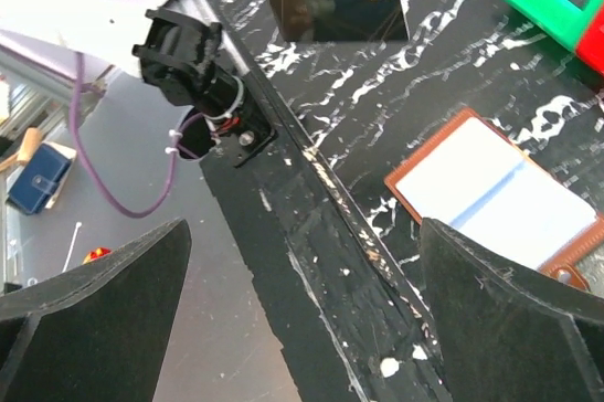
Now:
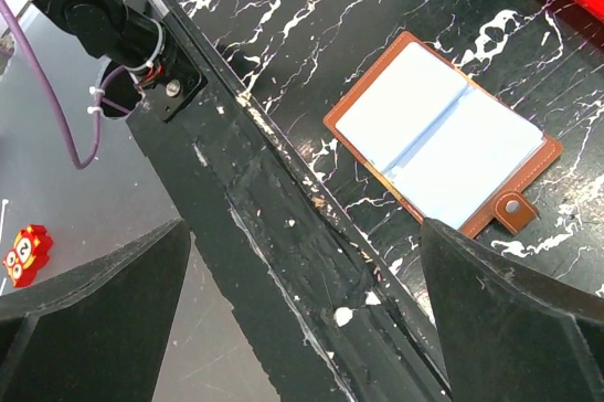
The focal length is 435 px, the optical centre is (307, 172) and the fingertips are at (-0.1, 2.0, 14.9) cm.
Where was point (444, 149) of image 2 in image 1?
[498, 217]
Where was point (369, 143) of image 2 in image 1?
[427, 203]
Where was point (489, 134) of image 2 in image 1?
[543, 207]
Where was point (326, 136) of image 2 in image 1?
[385, 194]
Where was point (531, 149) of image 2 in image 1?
[584, 226]
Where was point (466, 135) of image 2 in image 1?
[520, 206]
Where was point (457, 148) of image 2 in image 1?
[511, 217]
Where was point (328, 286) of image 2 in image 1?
[376, 336]
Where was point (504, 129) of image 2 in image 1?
[557, 204]
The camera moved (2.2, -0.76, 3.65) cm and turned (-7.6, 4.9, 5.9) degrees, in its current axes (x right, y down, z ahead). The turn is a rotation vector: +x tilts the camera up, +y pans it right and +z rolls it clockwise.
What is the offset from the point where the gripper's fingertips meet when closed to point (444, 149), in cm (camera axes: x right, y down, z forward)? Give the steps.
Match in image 1: (498, 217)
Lens distortion: small, but the shift is too small to rely on once the turn is undone
Estimated depth ≈ 32.0 cm
Right of the camera = (x - centre x) · depth / focal length = (444 - 307) · 32.0 / 435 = 10.1 cm
Down from the camera = (y - centre y) · depth / focal length = (149 - 172) · 32.0 / 435 = -1.7 cm
From the fingertips = (right, down, depth) - fingertips = (10.1, -1.7, 32.0) - (-0.1, 2.0, 14.9) = (10.2, -3.7, 17.1) cm
Would the fingertips close on that exact spot? no
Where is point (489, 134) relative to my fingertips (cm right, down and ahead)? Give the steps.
Match in image 1: (543, 207)
Lens distortion: small
Corrected for the turn = (543, 207) rotated by (7.6, -4.9, -5.9) degrees = (497, 127)
Parallax in x = 497 - 489 = 8 px, too small to triangulate
Estimated depth ≈ 30.5 cm
Right of the camera = (x - centre x) · depth / focal length = (489 - 307) · 30.5 / 435 = 12.8 cm
Down from the camera = (y - centre y) · depth / focal length = (134 - 172) · 30.5 / 435 = -2.7 cm
From the fingertips = (right, down, depth) - fingertips = (12.8, -2.7, 30.5) - (-0.1, 2.0, 14.9) = (12.9, -4.7, 15.6) cm
Would the fingertips close on that exact spot? no
